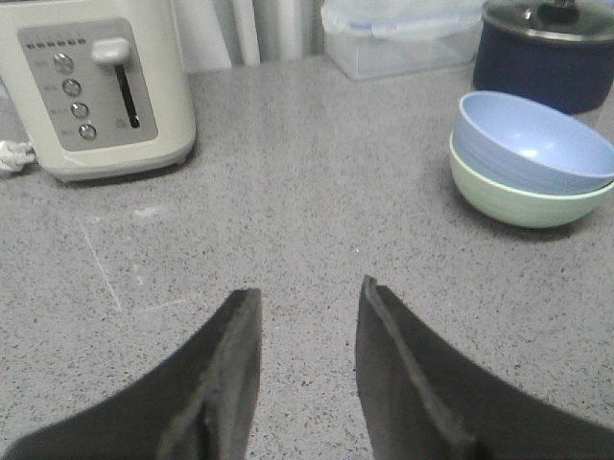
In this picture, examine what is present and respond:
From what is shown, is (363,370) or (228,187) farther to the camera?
(228,187)

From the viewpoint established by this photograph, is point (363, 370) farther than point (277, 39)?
No

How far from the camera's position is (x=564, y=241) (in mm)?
389

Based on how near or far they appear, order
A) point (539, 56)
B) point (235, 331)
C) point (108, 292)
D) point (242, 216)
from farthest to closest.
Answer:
1. point (539, 56)
2. point (242, 216)
3. point (108, 292)
4. point (235, 331)

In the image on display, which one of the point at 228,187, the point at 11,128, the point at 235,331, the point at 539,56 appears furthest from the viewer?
the point at 11,128

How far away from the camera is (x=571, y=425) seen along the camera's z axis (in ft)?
0.20

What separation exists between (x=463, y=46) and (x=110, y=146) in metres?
0.47

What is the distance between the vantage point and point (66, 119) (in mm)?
408

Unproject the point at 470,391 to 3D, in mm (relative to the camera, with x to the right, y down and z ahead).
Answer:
(25, 28, 72)

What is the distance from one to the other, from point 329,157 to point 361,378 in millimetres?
394

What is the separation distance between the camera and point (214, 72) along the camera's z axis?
0.67 meters

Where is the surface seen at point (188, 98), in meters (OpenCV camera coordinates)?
(-0.117, -0.109, 0.464)

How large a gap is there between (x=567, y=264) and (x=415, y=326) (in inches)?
12.96

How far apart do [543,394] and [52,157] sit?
43.2 cm

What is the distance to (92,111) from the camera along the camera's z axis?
40.9 centimetres

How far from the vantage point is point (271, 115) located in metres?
0.57

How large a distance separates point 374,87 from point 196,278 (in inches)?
14.94

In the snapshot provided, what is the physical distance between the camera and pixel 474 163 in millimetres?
369

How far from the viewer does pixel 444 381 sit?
7.4 cm

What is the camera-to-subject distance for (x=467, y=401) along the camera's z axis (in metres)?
0.07

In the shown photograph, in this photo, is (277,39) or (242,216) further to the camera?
(277,39)

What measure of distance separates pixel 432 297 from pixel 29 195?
0.38 meters

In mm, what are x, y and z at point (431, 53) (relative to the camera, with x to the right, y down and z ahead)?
(166, -209, 636)
